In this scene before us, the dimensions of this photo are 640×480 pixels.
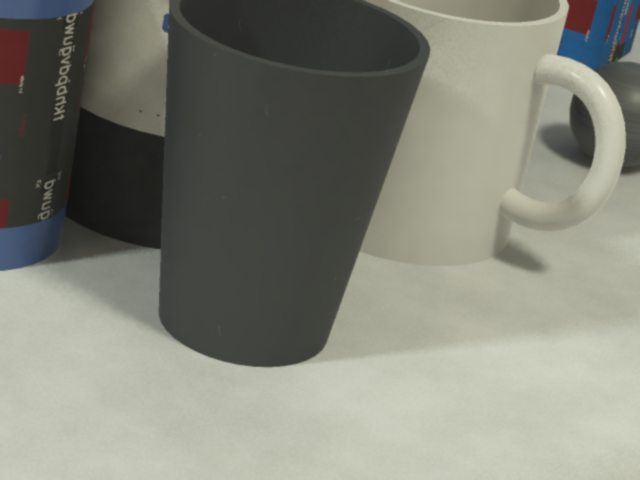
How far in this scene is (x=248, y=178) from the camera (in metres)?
0.488

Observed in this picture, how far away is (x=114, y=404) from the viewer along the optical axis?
489 mm

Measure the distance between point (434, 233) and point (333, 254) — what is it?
0.098 meters

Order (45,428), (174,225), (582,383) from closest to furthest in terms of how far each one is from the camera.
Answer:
(45,428) → (174,225) → (582,383)

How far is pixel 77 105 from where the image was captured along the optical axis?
0.545 m

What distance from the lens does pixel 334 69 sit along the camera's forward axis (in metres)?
0.540

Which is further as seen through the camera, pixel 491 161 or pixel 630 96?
pixel 630 96

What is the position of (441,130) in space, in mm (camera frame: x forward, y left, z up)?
(583, -40, 36)

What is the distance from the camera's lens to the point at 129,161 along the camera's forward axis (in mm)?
567

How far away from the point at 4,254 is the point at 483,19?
0.205 m

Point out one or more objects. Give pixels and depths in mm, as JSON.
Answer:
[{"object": "mug", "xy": [485, 133], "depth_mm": 588}]

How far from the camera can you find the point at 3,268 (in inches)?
21.48

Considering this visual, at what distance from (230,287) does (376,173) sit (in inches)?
2.10

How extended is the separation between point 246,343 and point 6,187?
8.8 cm

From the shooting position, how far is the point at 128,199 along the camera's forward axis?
1.878 ft

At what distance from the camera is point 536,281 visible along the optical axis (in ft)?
2.003

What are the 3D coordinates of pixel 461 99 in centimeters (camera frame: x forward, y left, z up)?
(57.9, -4.6, 4.6)
